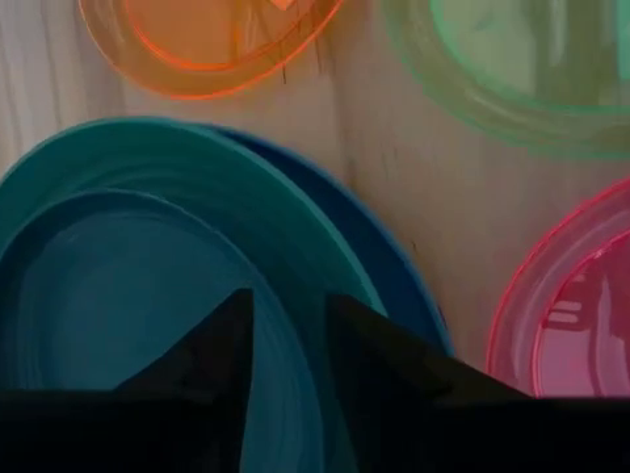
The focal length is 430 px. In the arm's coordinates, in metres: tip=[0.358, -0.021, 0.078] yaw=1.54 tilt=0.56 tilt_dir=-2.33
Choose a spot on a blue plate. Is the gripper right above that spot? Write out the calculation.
Blue plate: at (393, 250)
Where the gripper would land: (363, 287)
Error right in the picture ~ 0.015 m
Error up in the picture ~ 0.015 m
Picture right, in the arm's axes = (cos(yaw), sin(yaw)) = (cos(1.54), sin(1.54)) = (0.031, 1.000)
Picture up, in the arm's axes = (-sin(yaw), cos(yaw)) = (-1.000, 0.031)
Move = error right * picture right + error up * picture up = 0.015 * (0.031, 1.000) + 0.015 * (-1.000, 0.031) = (-0.015, 0.015) m
New position = tip + move = (0.358, -0.021) + (-0.015, 0.015) = (0.343, -0.006) m
Length of the move = sqrt((-0.015)**2 + 0.015**2) = 0.021 m
Lined up (within 0.02 m)? 0.021 >= 0.02, so no
